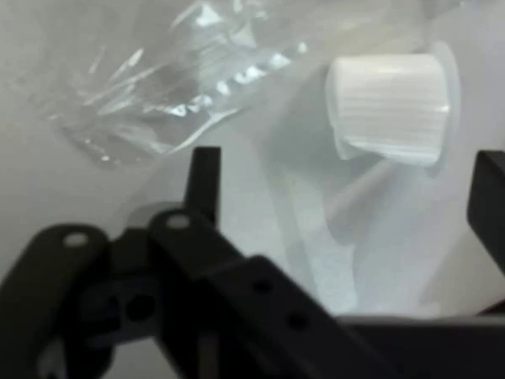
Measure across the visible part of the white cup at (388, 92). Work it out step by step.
True span ≈ 2.6 cm
Edges: (387, 55), (391, 159)
Span in the image = sqrt((391 - 387)^2 + (159 - 55)^2) = 104 px
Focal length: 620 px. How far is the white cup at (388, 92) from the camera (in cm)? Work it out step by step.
Distance = focal length * true span / span in the image = 620 * 2.6 / 104 = 15.5 cm
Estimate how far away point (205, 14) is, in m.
0.150
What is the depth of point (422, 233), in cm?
22.3
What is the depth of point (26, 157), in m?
0.170
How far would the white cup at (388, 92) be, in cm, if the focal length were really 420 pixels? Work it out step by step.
Distance = focal length * true span / span in the image = 420 * 2.6 / 104 = 10.5 cm
